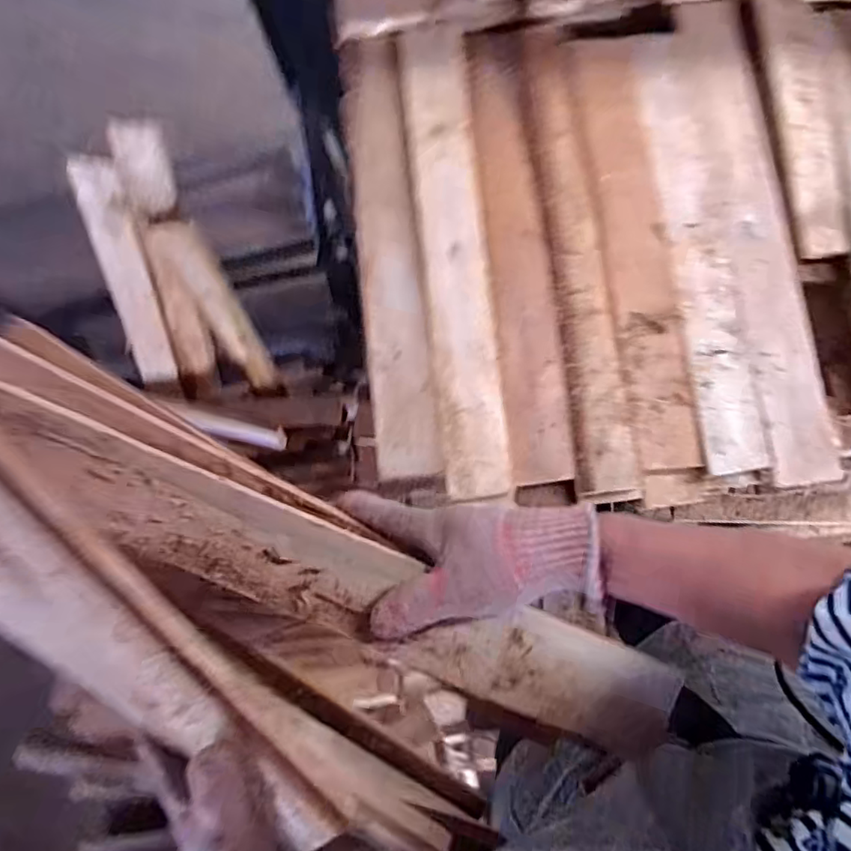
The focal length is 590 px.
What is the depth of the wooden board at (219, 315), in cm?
97.8
